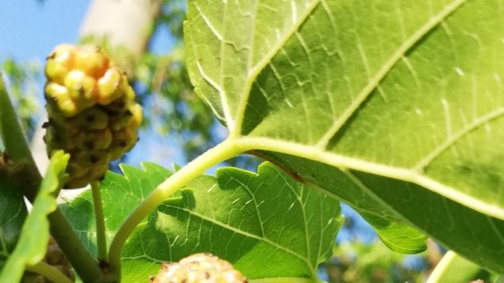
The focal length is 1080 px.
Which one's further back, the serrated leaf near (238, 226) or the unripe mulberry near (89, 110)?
That would be the serrated leaf.

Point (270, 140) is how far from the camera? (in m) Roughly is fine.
Roughly 0.14 metres.

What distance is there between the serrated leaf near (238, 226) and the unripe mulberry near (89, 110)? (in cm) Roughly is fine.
6 centimetres

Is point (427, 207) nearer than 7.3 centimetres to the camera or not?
No.

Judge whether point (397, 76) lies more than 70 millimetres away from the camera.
Yes.

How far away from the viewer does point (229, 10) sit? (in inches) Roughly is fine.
Roughly 5 inches from the viewpoint.

